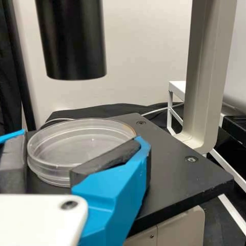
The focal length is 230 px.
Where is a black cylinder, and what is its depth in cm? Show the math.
Location: (72, 41)
Edge pixels: (41, 41), (104, 37)
Span in the image = sqrt((104 - 41)^2 + (41 - 37)^2) = 63 px
Physical span ≈ 4.3 cm
Distance = focal length * physical span / span in the image = 230 * 4.3 / 63 = 15.7 cm
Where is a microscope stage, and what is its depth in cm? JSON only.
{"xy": [177, 172], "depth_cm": 19.8}
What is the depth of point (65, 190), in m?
0.173
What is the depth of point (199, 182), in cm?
18.4
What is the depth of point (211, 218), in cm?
38.4
